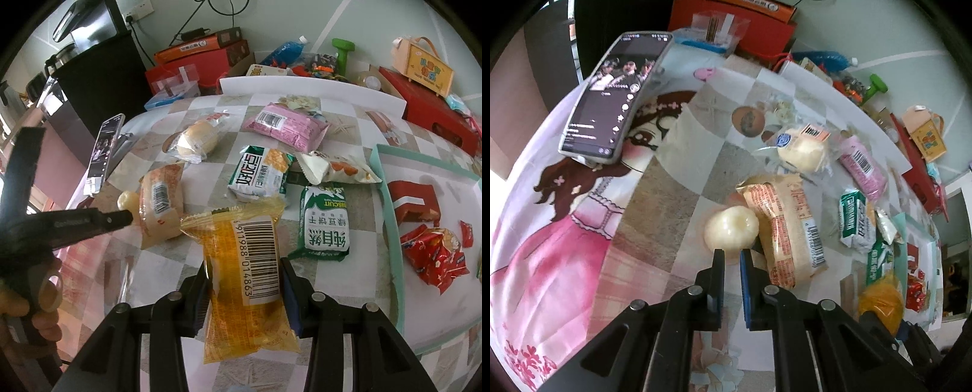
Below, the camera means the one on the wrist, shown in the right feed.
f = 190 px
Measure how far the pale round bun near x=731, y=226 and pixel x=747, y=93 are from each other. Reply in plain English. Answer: It comes to 0.190m.
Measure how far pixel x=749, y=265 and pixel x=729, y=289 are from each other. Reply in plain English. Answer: It comes to 0.052m.
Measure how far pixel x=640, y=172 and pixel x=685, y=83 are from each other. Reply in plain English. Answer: It comes to 0.140m.
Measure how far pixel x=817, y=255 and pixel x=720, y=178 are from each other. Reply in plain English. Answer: It comes to 0.104m.
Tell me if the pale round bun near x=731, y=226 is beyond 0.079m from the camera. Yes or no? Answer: Yes.
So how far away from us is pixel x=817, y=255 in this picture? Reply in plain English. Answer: I'd say 0.124m.
